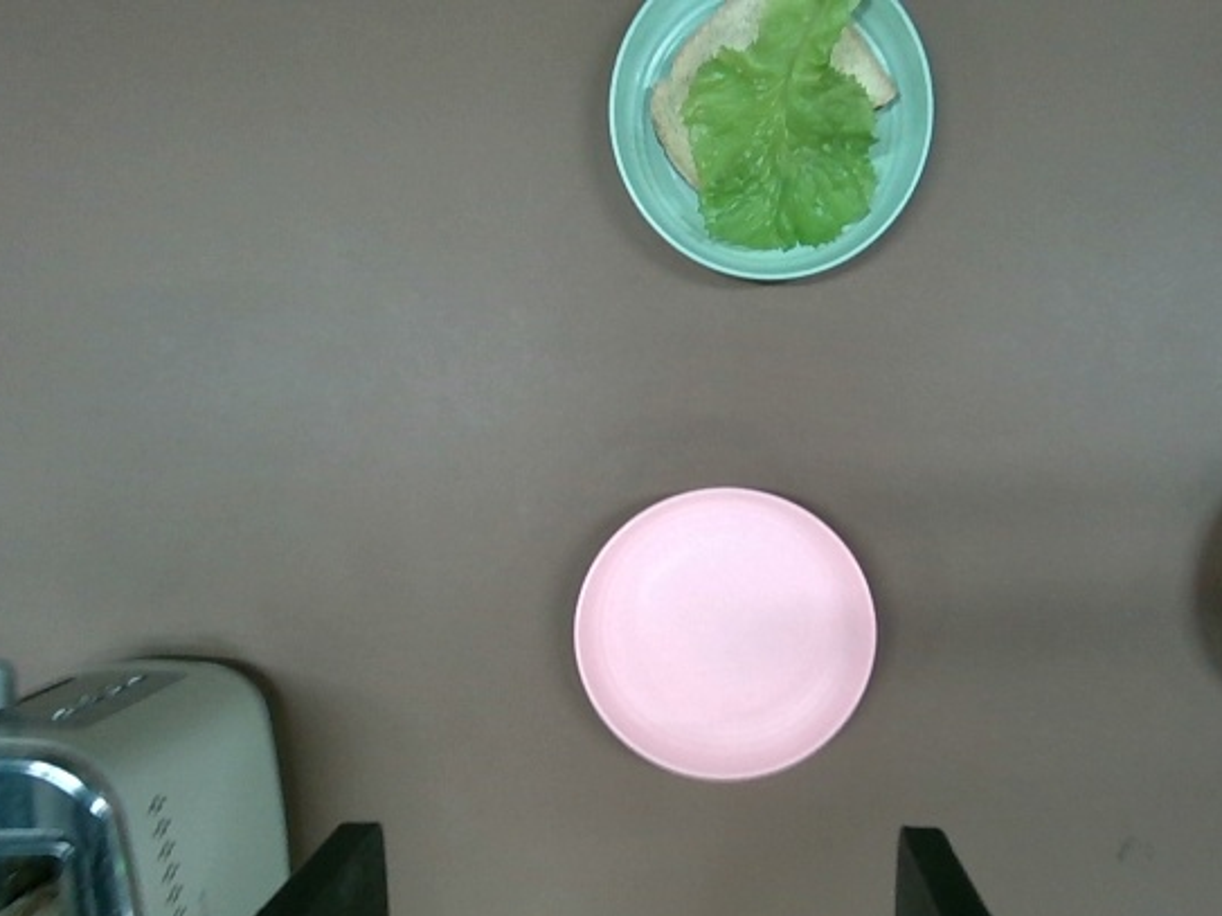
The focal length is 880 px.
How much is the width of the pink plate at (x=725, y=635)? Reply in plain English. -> Side to side, the width of the pink plate at (x=725, y=635) is about 20.2cm.
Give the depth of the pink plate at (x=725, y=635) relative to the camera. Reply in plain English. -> Measured from the camera, the pink plate at (x=725, y=635) is 60.7cm away.
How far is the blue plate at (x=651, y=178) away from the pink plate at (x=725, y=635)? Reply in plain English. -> The segment joining the blue plate at (x=651, y=178) and the pink plate at (x=725, y=635) has a length of 30.4cm.
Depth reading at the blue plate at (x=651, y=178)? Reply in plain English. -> The distance between the lens and the blue plate at (x=651, y=178) is 55.3cm.
